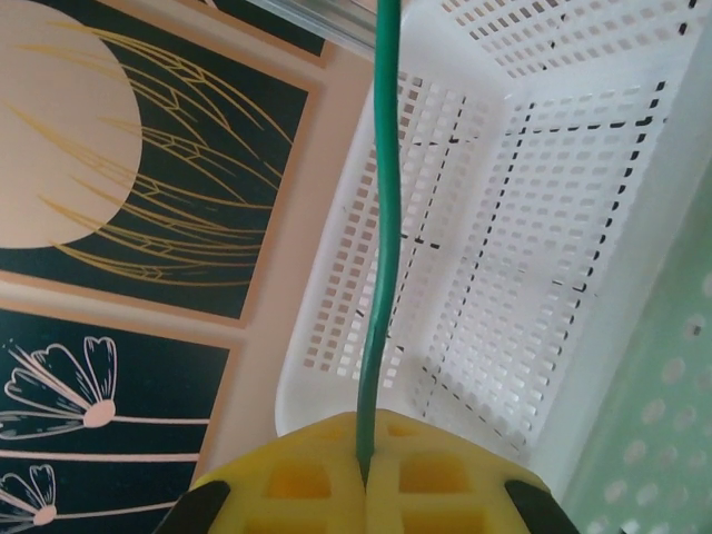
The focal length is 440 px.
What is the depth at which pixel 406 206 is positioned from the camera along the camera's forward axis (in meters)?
0.358

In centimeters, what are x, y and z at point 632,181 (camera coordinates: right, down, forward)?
(14.9, -4.8, 23.4)

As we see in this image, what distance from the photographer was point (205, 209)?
538mm

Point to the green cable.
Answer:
[385, 221]

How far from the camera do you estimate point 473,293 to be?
13.06 inches

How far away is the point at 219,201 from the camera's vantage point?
54.2 centimetres

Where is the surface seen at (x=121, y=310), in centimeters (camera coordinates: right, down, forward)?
(-28.4, 4.8, 53.0)

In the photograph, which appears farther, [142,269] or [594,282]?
[142,269]

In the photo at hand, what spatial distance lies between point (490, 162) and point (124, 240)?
1.371 feet

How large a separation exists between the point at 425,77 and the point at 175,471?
1.900ft

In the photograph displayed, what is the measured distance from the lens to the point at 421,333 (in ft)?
1.206

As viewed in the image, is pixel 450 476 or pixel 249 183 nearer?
pixel 450 476

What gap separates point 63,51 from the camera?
0.456 meters

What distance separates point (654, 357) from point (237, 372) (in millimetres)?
503

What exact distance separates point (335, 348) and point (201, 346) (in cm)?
27.7

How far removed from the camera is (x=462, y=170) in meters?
0.356

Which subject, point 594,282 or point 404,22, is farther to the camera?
point 404,22

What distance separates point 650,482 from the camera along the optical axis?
19.0 cm
